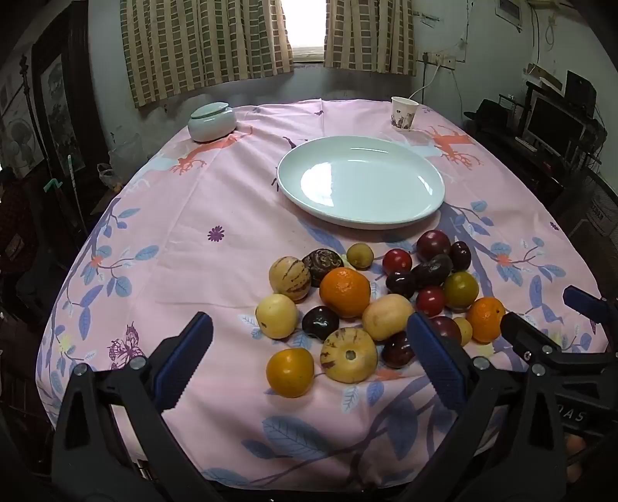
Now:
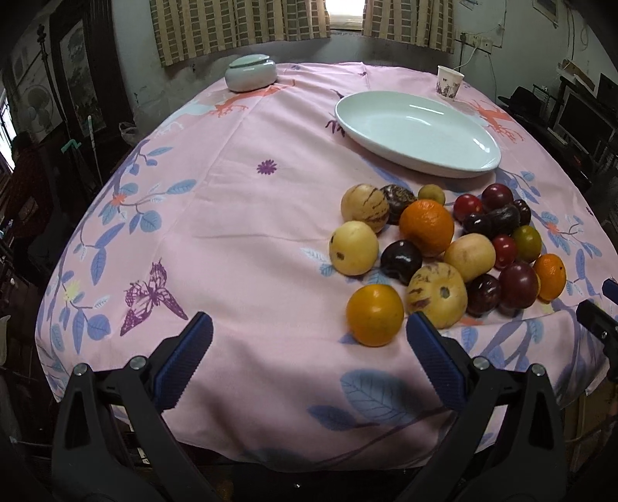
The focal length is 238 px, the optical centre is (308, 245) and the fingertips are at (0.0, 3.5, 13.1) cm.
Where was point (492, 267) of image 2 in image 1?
[406, 326]
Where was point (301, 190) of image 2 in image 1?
[243, 258]
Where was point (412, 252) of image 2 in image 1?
[328, 317]
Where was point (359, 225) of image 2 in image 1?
[278, 298]
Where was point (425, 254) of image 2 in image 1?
[343, 316]
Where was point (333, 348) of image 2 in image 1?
[258, 397]
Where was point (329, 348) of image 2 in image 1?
[255, 397]
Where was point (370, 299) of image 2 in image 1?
[283, 362]
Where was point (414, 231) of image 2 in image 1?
[329, 300]
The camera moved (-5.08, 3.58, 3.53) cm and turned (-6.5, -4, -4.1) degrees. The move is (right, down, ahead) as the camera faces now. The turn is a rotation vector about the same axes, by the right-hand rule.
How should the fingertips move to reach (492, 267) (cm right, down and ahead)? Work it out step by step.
Match in image 1: (406, 326)
Lens distortion: too large to triangulate
Depth ≈ 14.3 cm
Right of the camera ≈ 14.2 cm
Down from the camera ≈ 1.7 cm
From the fingertips = (right, down, depth) - fingertips = (14.2, 1.7, 14.3) - (0.0, 3.5, 13.1) = (14.2, -1.8, 1.2) cm
Between the fingers? no
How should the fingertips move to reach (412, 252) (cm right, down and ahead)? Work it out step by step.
Match in image 1: (328, 317)
Lens distortion: too large to triangulate
Depth ≈ 16.6 cm
Right of the camera ≈ 7.7 cm
Down from the camera ≈ 0.5 cm
From the fingertips = (right, down, depth) - fingertips = (7.7, 0.5, 16.6) - (0.0, 3.5, 13.1) = (7.7, -3.0, 3.5) cm
Between the fingers? no
